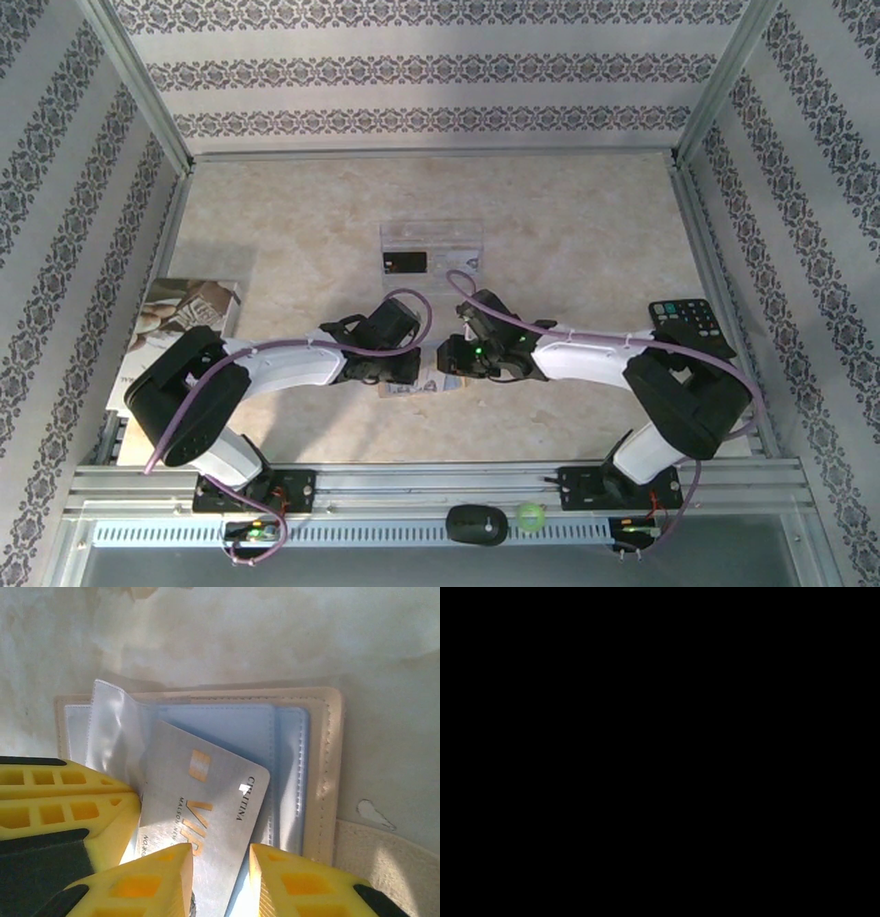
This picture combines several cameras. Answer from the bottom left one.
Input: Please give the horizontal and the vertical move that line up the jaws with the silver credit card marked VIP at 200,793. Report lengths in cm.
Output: Left: 0.8 cm, up: 1.2 cm.
